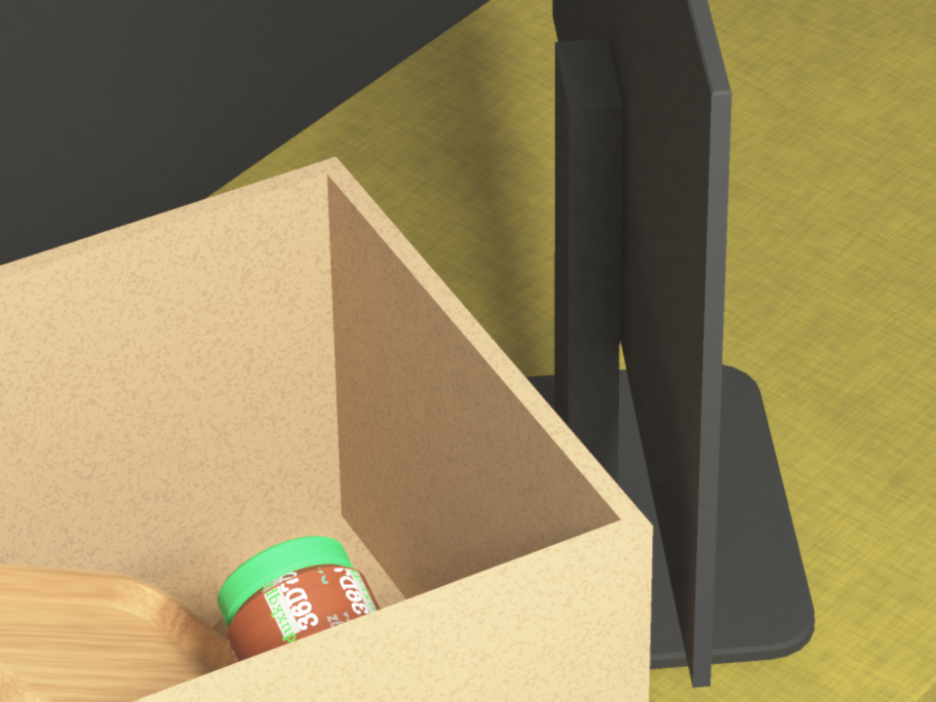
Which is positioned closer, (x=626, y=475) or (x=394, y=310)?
(x=394, y=310)

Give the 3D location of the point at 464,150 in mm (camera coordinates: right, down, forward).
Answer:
(-2, -114, 2299)

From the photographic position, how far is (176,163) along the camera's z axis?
8.892 feet

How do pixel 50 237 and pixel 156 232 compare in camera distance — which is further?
pixel 50 237

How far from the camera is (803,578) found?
78.97 inches

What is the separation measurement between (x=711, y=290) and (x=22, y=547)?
18.60 inches

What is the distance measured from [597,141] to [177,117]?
2.833 ft

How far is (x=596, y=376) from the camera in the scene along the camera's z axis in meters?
1.96

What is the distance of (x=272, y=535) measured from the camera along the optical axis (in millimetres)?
2041

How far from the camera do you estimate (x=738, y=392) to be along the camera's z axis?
211.7 centimetres

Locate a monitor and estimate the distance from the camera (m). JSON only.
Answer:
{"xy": [668, 329], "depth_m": 1.761}

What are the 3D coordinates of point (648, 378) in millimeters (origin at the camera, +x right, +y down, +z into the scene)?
(82, 13, 1848)

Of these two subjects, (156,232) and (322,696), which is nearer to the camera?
(322,696)

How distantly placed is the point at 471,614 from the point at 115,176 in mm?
1016

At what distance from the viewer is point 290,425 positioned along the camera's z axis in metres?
2.00

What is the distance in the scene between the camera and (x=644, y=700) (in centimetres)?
178.8

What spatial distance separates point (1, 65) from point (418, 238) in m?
0.40

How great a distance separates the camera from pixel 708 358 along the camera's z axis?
1652 mm
